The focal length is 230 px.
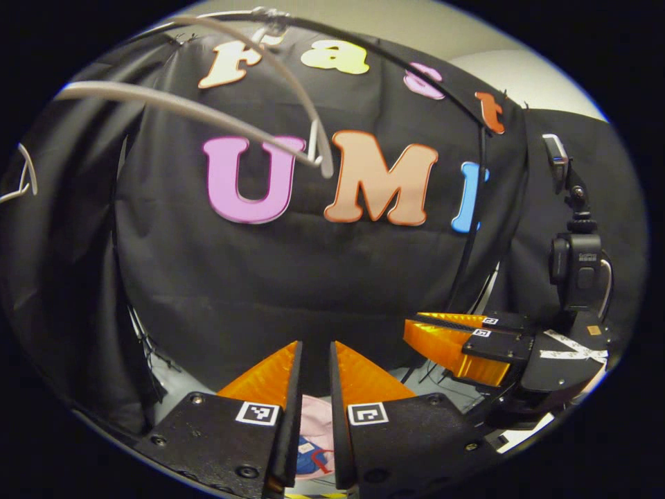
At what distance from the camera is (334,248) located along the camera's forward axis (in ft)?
2.044

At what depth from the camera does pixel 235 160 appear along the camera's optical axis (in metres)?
0.491

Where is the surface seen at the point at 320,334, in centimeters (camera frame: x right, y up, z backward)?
(-3.9, -33.5, -71.6)

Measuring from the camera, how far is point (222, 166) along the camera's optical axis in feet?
1.597

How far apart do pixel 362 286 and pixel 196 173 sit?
0.624 m

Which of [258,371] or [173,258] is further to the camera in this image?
[173,258]

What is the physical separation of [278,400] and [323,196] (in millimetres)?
545

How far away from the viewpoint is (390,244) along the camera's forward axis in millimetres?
661

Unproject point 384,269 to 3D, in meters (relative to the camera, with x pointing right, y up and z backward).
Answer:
(0.167, -0.070, -0.686)

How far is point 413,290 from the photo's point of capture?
0.744 metres

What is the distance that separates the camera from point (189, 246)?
533 millimetres

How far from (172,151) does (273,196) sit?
1.120 feet

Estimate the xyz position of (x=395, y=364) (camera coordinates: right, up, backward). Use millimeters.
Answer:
(277, -552, -795)

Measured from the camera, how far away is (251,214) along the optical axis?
544mm

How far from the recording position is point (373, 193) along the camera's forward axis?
1.928 feet

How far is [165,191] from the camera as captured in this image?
1.538 ft

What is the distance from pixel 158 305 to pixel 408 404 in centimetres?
80.3

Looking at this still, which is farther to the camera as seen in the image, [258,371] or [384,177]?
[384,177]

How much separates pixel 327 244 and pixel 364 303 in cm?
26.6

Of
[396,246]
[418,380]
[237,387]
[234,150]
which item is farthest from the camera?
[418,380]

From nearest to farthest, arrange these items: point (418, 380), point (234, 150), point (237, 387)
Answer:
point (237, 387), point (234, 150), point (418, 380)

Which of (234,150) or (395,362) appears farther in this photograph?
(395,362)

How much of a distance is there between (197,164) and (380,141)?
1.647 feet
